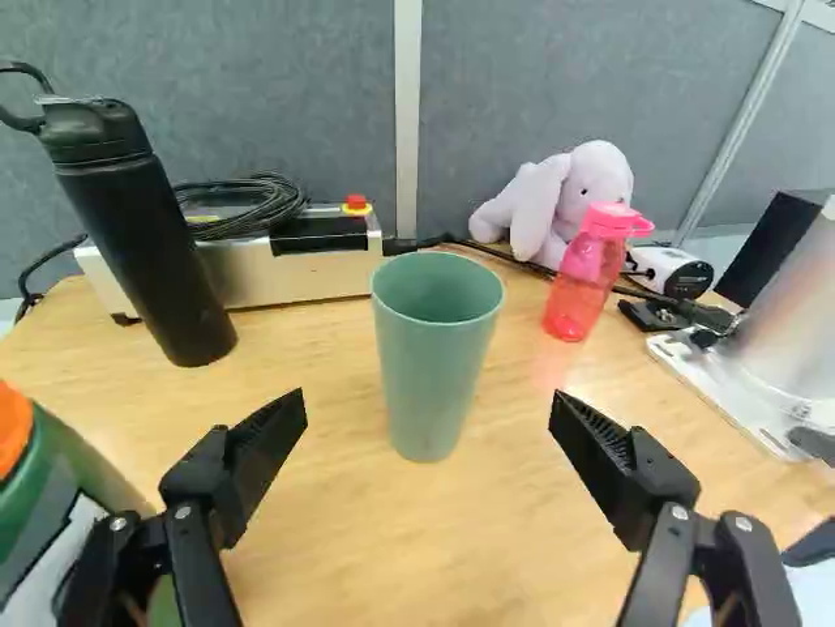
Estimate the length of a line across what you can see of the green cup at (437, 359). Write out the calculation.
Physical size ≈ 17.7 cm
Opposite edges: (437, 251), (437, 460)
Size in pixels = 460 - 251 = 209 px
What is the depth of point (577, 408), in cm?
15.6
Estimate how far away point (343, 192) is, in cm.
57.2
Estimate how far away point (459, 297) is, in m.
0.24
